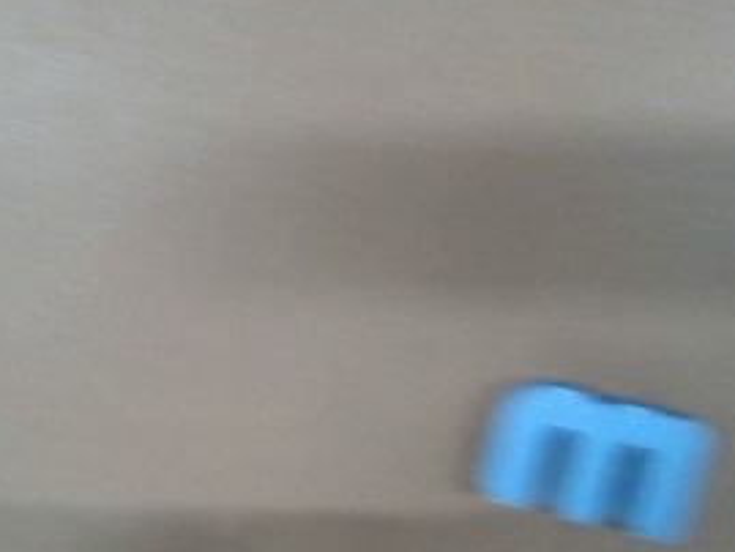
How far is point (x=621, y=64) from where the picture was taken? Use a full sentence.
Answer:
From the viewpoint of this photo, point (x=621, y=64) is 19.2 cm away.
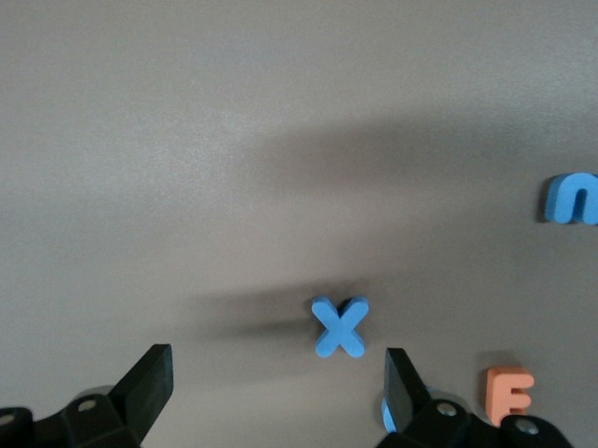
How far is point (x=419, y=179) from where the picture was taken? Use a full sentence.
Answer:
From the viewpoint of this photo, point (x=419, y=179) is 18.0 cm away.
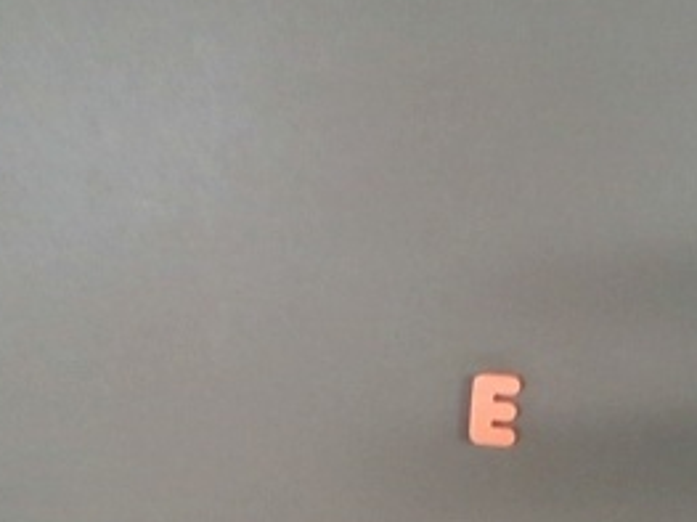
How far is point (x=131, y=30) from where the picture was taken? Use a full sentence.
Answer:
From the viewpoint of this photo, point (x=131, y=30) is 45.9 cm away.
